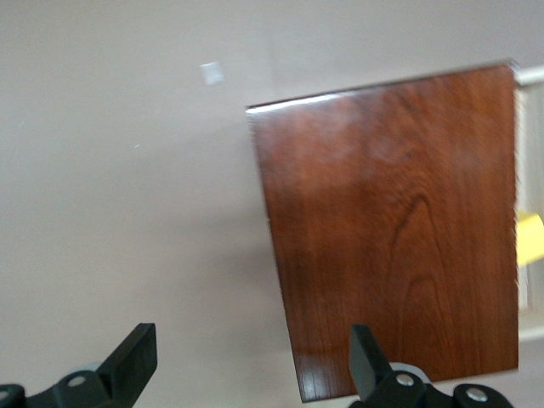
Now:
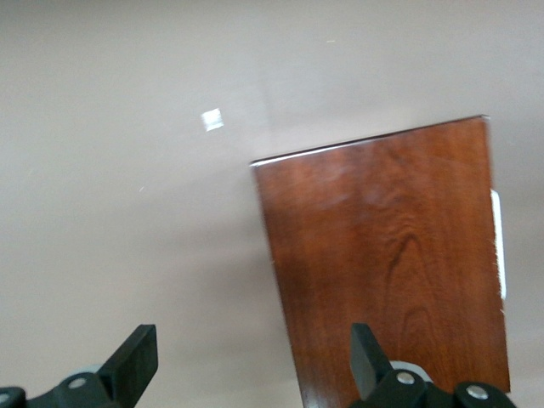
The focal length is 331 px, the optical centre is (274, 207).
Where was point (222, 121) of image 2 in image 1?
[223, 75]
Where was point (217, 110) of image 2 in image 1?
[217, 63]
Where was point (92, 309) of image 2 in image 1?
[86, 270]
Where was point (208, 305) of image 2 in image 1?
[205, 270]
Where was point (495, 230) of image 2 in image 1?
[515, 193]
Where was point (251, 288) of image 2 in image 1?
[249, 255]
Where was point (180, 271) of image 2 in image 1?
[176, 234]
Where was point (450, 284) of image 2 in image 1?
[461, 251]
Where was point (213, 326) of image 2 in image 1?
[209, 292]
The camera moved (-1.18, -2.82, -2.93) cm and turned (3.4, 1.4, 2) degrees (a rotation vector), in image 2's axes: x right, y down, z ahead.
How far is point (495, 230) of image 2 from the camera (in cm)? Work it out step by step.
Match in image 1: (515, 193)
Lens distortion: small
Without the rotation = (515, 193) rotated by (-3.4, -1.4, -2) degrees = (502, 205)
Disparity in y = 205 - 230 = -25 px
Pixels from centre = 205 - 207 = -2 px
Depth = (focal length · move down - pixels from centre · move ahead) / disparity = (331 · (-2.82) - (-2) · (-2.93)) / (-25) = (-933.42 - 5.86) / (-25) = -939.28 / (-25) = 37.6 cm
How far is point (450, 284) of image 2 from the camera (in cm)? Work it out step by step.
Match in image 1: (461, 251)
Lens distortion: small
Without the rotation = (461, 251) rotated by (-3.4, -1.4, -2) degrees = (454, 264)
Disparity in y = 264 - 284 = -20 px
Pixels from centre = 264 - 207 = 57 px
Depth = (focal length · move down - pixels from centre · move ahead) / disparity = (331 · (-2.82) - 57 · (-2.93)) / (-20) = (-933.42 - (-167.01)) / (-20) = -766.41 / (-20) = 38.3 cm
